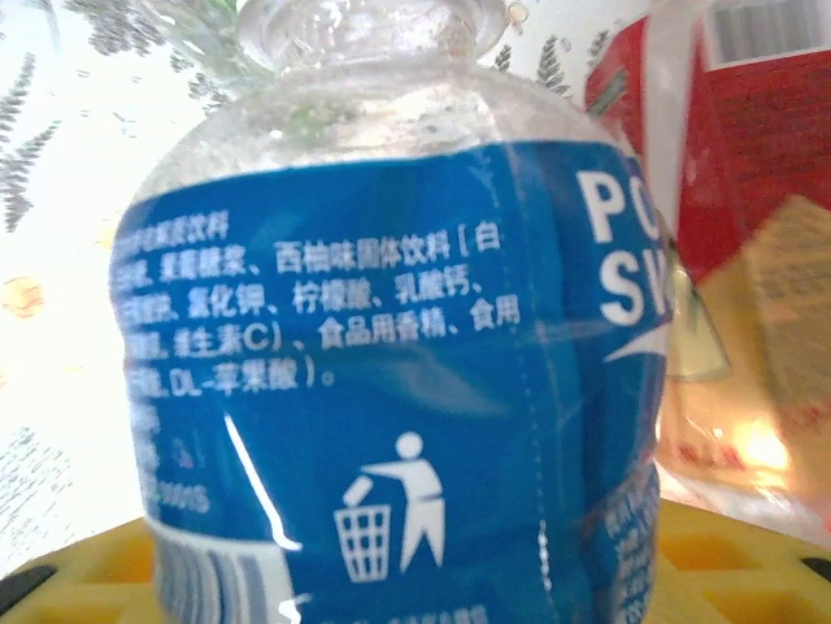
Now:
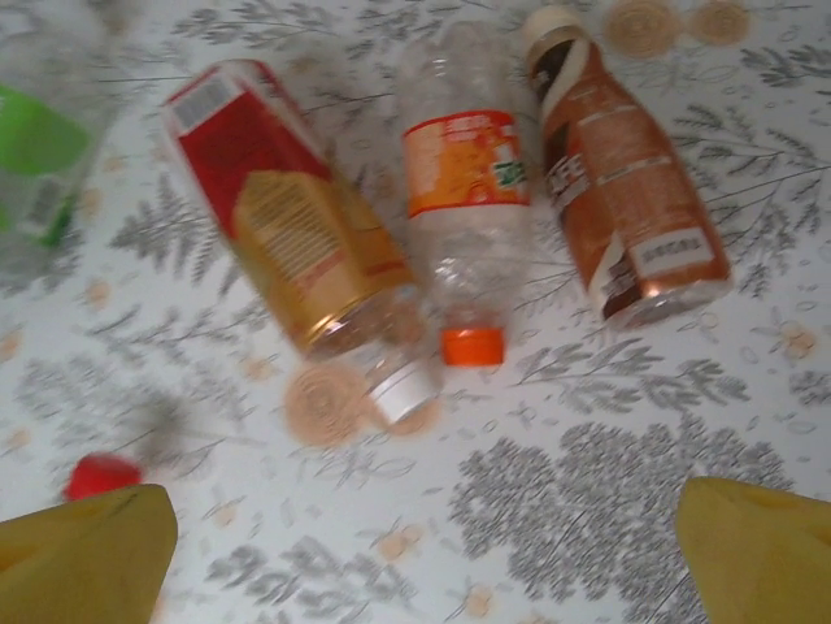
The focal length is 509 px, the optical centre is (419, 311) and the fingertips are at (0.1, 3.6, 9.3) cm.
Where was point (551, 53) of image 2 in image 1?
out of view
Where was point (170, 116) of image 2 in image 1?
[706, 23]
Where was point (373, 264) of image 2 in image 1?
out of view
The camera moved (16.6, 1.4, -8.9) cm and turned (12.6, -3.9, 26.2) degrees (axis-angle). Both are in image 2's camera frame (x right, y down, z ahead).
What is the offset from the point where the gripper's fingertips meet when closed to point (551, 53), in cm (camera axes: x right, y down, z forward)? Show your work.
Same point in image 1: out of view, so can't triangulate
Depth by eye ≈ 24.5 cm
Right of the camera = (x − centre x) × depth ÷ focal length = (551 − 419) × 24.5 ÷ 509 = 6.4 cm
Down from the camera = (y − centre y) × depth ÷ focal length = (53 − 311) × 24.5 ÷ 509 = -12.4 cm
From the fingertips = (right, down, depth) − fingertips = (6.4, -12.4, 24.5) − (0.1, 3.6, 9.3) = (6.3, -16.0, 15.2) cm
Between the fingers? no
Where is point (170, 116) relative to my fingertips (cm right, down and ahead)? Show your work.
Same point in image 1: (706, 23)
Lens distortion: small
Corrected for the turn = (706, 23) rotated by (-12.6, 3.9, -26.2) degrees = (594, 55)
Parallax in x = 594 − 170 = 424 px
Pixels from centre = 594 − 419 = 175 px
Depth = (focal length × move right − pixels from centre × move ahead) ÷ parallax = (509 × 16.6 − 175 × (-8.9)) ÷ 424 = (8449.4 − (-1557.5)) ÷ 424 = 10006.9 ÷ 424 = 23.6 cm
Right of the camera ≈ -11.7 cm
Down from the camera ≈ -9.2 cm
From the fingertips = (right, down, depth) − fingertips = (-11.7, -9.2, 23.6) − (0.1, 3.6, 9.3) = (-11.8, -12.8, 14.3) cm
Between the fingers? no
